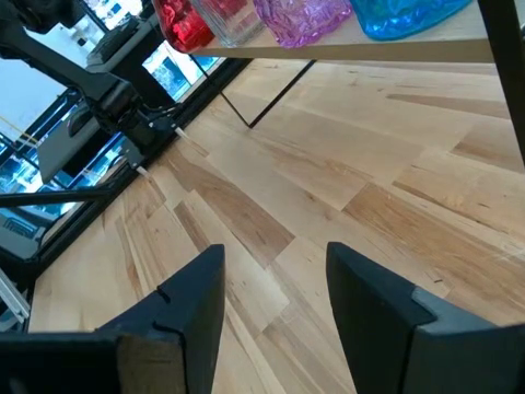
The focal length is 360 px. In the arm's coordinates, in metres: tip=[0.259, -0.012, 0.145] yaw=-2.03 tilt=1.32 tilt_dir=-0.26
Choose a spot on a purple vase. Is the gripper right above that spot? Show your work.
Purple vase: at (300, 20)
Where the gripper would land: below the picture
Gap right in the picture ~ 0.038 m
Gap up in the picture ~ 0.167 m
Picture right, in the arm's axes = (cos(yaw), sin(yaw)) = (cos(-2.03), sin(-2.03)) = (-0.443, -0.896)
Picture up, in the arm's axes = (-sin(yaw), cos(yaw)) = (0.896, -0.443)
Move = gap right * picture right + gap up * picture up = 0.038 * (-0.443, -0.896) + 0.167 * (0.896, -0.443) = (0.133, -0.108) m
New position = tip + move = (0.259, -0.012) + (0.133, -0.108) = (0.392, -0.120) m
Length of the move = sqrt(0.133**2 + (-0.108)**2) = 0.171 m
Lined up (within 0.02 m)? 0.171 >= 0.02, so no
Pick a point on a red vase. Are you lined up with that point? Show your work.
Red vase: at (188, 34)
Where the gripper would land: below the picture
Gap right in the picture ~ -0.071 m
Gap up in the picture ~ 0.347 m
Picture right, in the arm's axes = (cos(yaw), sin(yaw)) = (cos(-2.03), sin(-2.03)) = (-0.443, -0.896)
Picture up, in the arm's axes = (-sin(yaw), cos(yaw)) = (0.896, -0.443)
Move = gap right * picture right + gap up * picture up = -0.071 * (-0.443, -0.896) + 0.347 * (0.896, -0.443) = (0.342, -0.090) m
New position = tip + move = (0.259, -0.012) + (0.342, -0.090) = (0.601, -0.102) m
Length of the move = sqrt(0.342**2 + (-0.090)**2) = 0.354 m
Lined up (within 0.02 m)? 0.354 >= 0.02, so no
